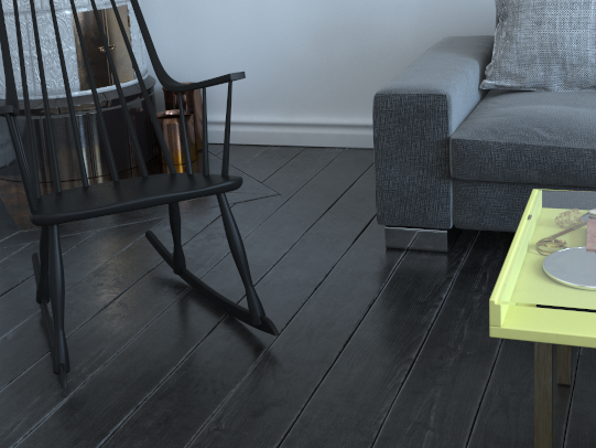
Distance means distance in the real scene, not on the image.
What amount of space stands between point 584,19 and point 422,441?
62.7 inches

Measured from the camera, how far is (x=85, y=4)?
368cm

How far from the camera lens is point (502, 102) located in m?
3.01

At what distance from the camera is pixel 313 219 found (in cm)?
325

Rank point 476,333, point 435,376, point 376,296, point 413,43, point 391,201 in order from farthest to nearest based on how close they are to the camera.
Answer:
point 413,43
point 391,201
point 376,296
point 476,333
point 435,376

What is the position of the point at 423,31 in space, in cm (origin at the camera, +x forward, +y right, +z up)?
(384, 50, 76)

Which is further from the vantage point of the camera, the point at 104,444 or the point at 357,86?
the point at 357,86

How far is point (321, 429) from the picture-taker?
200cm

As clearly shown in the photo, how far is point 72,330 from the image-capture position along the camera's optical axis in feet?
8.22

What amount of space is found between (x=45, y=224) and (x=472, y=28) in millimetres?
2181

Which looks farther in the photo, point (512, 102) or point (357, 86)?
point (357, 86)

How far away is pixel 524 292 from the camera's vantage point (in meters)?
10.8

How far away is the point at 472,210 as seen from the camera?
2803 mm

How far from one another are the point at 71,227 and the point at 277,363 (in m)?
1.28

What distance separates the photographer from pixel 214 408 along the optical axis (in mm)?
2099

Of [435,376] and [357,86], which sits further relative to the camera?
[357,86]

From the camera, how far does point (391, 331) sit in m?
2.41

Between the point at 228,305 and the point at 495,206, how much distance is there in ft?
2.68

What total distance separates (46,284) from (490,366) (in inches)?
46.0

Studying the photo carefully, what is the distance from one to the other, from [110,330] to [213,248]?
607 millimetres

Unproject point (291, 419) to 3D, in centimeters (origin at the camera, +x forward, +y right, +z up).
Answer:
(204, -2, -40)

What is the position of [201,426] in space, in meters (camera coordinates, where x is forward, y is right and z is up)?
(2.03, -0.20, -0.42)

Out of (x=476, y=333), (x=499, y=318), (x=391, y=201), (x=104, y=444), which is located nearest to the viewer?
(x=499, y=318)
